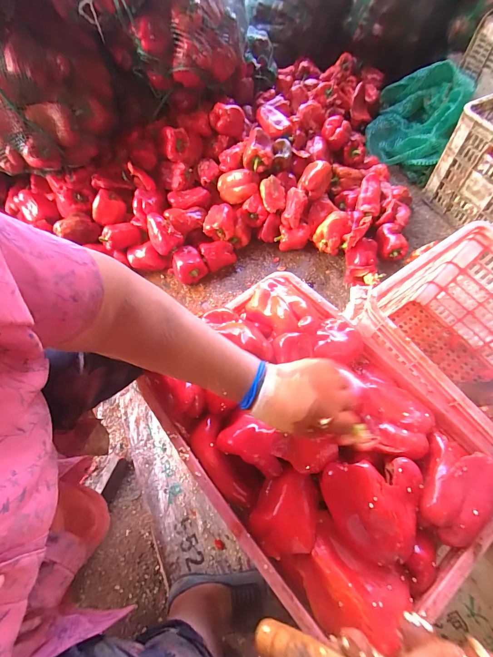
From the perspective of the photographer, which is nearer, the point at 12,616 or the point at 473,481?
the point at 12,616

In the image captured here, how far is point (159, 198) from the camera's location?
969 millimetres

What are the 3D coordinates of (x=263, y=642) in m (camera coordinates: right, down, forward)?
(0.013, 0.235, 0.238)

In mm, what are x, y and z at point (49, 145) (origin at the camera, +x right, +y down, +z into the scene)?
(-509, -473, 820)

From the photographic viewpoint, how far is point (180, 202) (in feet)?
3.145

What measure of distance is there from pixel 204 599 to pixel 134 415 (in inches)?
15.61

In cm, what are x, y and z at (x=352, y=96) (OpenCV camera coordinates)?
(44.1, -97.1, 132.9)

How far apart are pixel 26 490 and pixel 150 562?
1.901 feet

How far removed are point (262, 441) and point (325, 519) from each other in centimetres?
13.5

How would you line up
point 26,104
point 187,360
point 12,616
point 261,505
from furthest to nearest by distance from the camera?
point 26,104
point 261,505
point 187,360
point 12,616

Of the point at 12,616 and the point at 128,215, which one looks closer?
the point at 12,616

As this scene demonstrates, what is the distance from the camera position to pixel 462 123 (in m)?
0.899

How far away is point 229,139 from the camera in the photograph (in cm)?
104.6

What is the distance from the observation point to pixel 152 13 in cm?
80.2

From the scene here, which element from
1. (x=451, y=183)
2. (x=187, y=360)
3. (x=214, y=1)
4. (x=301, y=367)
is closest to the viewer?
(x=187, y=360)

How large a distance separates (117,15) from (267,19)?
865 millimetres

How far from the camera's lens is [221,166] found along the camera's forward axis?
98.0cm

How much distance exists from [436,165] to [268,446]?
3.650ft

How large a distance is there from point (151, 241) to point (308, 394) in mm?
721

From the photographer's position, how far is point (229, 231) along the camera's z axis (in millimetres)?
934

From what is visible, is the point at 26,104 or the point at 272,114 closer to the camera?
the point at 26,104

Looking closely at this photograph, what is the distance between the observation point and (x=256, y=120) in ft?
3.471

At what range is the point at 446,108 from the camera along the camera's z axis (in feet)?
3.531
